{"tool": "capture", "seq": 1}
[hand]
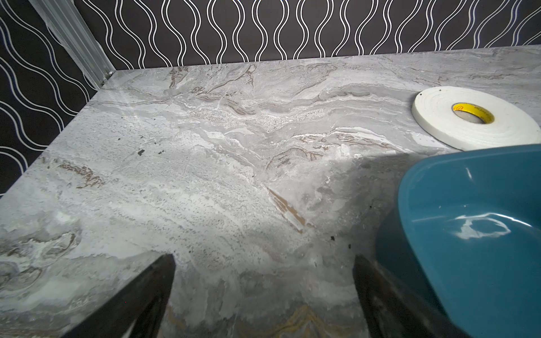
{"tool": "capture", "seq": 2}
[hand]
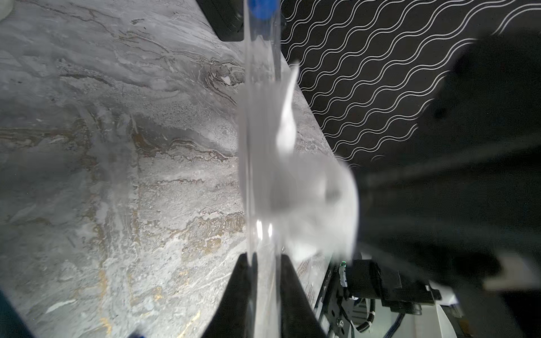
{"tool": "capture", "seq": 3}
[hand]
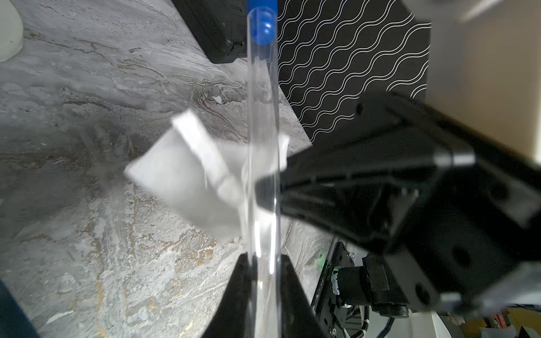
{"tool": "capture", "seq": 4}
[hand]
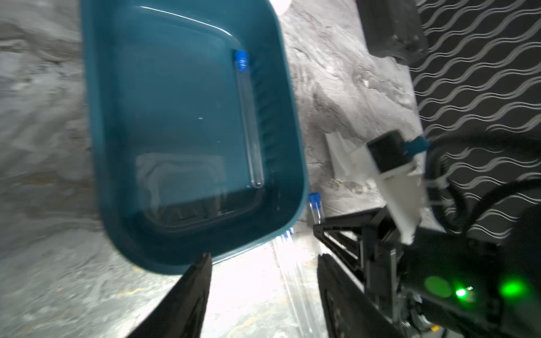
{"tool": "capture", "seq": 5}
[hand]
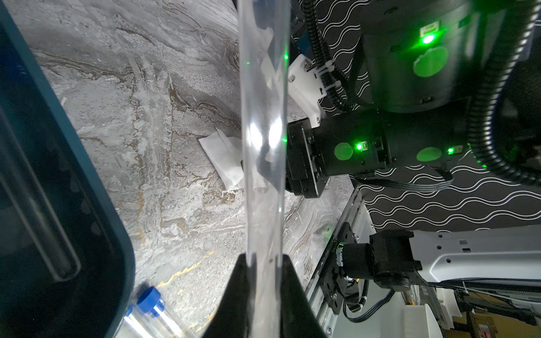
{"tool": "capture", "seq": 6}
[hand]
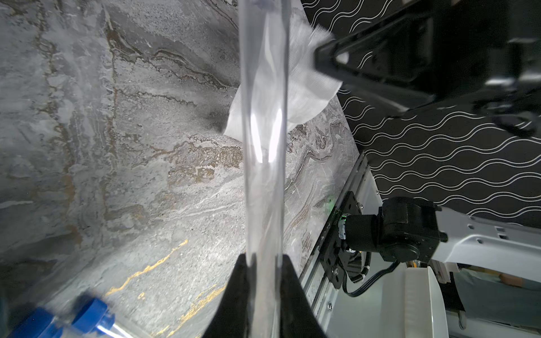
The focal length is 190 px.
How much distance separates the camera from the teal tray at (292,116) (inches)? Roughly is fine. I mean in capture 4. Estimated at 8 inches.
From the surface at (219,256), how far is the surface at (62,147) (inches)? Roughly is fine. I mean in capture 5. Close to 7 inches.
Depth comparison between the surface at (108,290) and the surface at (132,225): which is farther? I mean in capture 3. The farther one is the surface at (132,225).
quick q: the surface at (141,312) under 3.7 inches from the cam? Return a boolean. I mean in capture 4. false
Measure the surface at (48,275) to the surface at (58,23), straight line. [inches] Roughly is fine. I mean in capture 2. I get 9 inches.
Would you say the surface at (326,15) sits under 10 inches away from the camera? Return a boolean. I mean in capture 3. false
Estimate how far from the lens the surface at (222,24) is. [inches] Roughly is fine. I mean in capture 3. 15 inches, roughly.
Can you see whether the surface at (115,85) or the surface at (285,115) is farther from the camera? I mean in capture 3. It's the surface at (285,115).
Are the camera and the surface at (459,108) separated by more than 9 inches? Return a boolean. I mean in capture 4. true
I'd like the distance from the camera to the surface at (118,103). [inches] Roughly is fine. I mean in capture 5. The depth is 8 inches.
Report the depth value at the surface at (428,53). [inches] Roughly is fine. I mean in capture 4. 24 inches or so.
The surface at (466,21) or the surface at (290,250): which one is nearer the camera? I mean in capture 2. The surface at (290,250), by the look of it.
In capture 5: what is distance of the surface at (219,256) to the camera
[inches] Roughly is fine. About 9 inches from the camera.
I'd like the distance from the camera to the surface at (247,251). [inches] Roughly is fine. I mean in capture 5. Somewhere near 3 inches.
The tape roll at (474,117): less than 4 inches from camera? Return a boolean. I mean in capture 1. false
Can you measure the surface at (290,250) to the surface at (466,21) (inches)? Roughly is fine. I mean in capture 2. 23 inches
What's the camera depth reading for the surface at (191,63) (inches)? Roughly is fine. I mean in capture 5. 11 inches, roughly.
